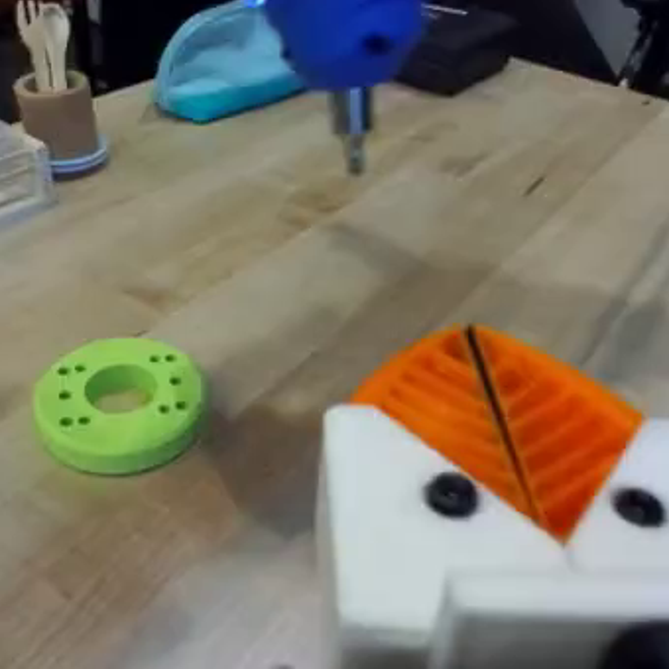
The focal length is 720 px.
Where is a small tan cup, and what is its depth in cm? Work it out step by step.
Position in the image: (56, 115)
Opposite edges: (24, 122), (94, 109)
Size in the image = √((94 - 24)² + (122 - 109)²) = 71 px
Actual size ≈ 5.6 cm
Depth = focal length × actual size / size in the image = 720 × 5.6 / 71 = 56.8 cm
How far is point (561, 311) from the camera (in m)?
0.497
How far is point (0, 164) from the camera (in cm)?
52.7
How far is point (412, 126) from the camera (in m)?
0.737
